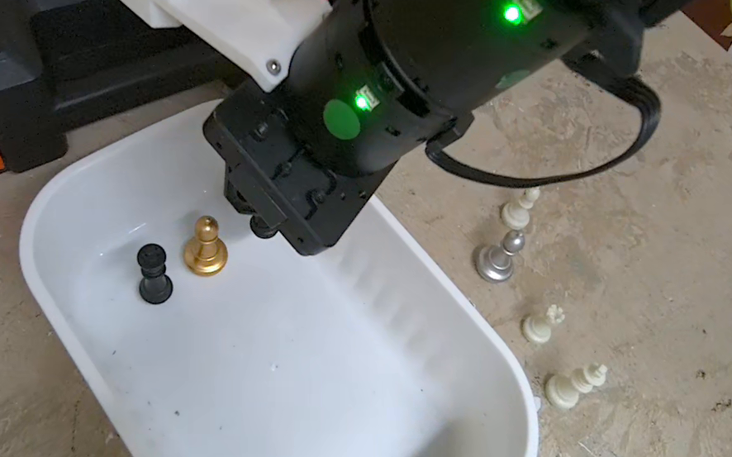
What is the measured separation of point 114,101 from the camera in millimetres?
325

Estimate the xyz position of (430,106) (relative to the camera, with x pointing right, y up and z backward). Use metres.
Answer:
(0.020, 0.036, -0.181)

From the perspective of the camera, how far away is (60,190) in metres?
0.262

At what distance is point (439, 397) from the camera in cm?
31.9

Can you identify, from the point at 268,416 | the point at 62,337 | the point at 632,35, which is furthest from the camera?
the point at 268,416

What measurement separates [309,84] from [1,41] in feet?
0.619

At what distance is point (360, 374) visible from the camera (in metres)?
0.317

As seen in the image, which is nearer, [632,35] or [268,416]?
[632,35]

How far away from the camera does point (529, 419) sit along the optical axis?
10.33 inches

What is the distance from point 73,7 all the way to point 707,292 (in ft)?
1.509

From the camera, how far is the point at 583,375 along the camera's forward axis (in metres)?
0.314

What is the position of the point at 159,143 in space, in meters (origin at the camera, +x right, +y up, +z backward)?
(-0.112, 0.042, -0.296)

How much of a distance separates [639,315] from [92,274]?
0.355 meters

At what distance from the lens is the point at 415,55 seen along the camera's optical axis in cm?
16.7

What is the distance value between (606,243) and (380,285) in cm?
19.3

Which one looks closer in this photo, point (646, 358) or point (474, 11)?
point (474, 11)

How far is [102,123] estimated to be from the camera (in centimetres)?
36.3

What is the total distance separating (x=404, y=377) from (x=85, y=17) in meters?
0.272

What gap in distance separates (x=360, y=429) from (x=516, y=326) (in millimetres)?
126

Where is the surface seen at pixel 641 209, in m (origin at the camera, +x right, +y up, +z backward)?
(0.214, 0.012, -0.446)

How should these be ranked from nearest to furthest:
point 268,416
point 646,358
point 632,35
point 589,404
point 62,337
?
1. point 632,35
2. point 62,337
3. point 268,416
4. point 589,404
5. point 646,358

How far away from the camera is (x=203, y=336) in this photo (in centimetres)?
30.4
